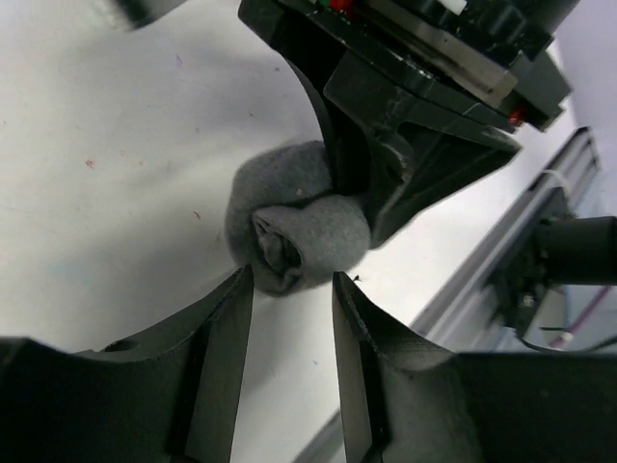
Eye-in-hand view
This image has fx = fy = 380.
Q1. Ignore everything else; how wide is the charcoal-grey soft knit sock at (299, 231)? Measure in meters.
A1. 0.058 m or so.

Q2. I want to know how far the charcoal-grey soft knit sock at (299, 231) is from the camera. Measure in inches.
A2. About 5.7 in from the camera.

